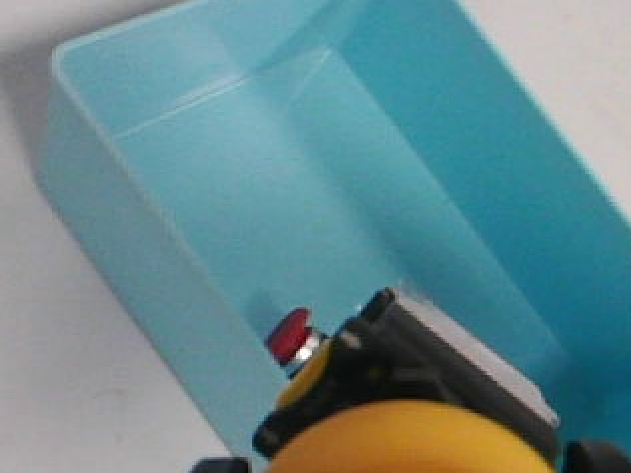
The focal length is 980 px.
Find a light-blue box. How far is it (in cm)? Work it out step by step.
Position in the image: (301, 137)
Opposite edges: (183, 381), (544, 114)
Apparent span = sqrt((544 - 183)^2 + (381 - 114)^2) = 449 px
Actual span ≈ 25.1 cm
Distance from the camera = focal length * actual span / apparent span = 980 * 25.1 / 449 = 54.8 cm
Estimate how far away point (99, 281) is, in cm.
50.7
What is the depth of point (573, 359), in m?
0.633
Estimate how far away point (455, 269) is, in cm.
62.0
